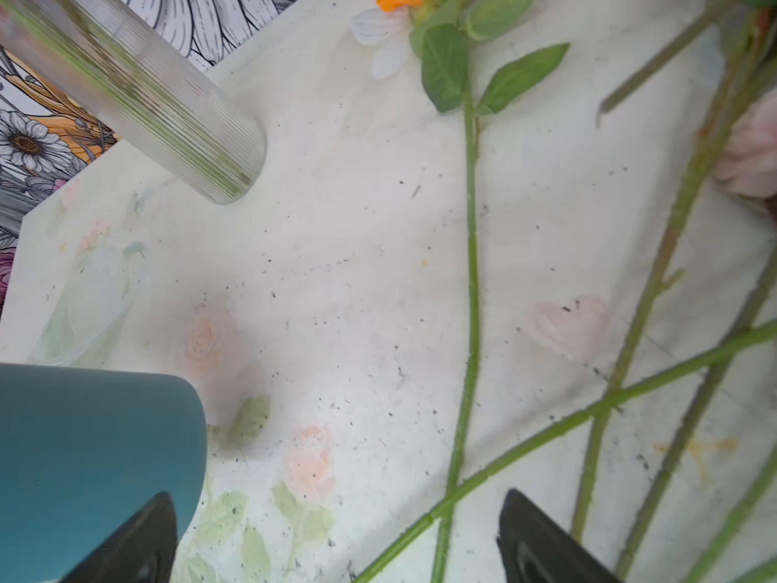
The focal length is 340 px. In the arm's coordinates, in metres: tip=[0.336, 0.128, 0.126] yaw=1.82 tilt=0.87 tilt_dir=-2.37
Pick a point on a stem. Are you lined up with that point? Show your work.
Stem: pixel (741, 327)
Going straight down, the gripper lands at: (448, 457)
Offset right in the picture ≈ 0.126 m
Offset up in the picture ≈ 0.057 m
Picture right, in the arm's axes = (cos(yaw), sin(yaw)) = (cos(1.82), sin(1.82)) = (-0.247, 0.969)
Picture up, in the arm's axes = (-sin(yaw), cos(yaw)) = (-0.969, -0.247)
Move = offset right · picture right + offset up · picture up = 0.126 · (-0.247, 0.969) + 0.057 · (-0.969, -0.247) = (-0.086, 0.108) m
New position = tip + move = (0.336, 0.128) + (-0.086, 0.108) = (0.250, 0.236) m
Distance to move = √((-0.086)² + 0.108²) = 0.138 m
Lined up (within 0.02 m)? 0.138 ≥ 0.02, so no
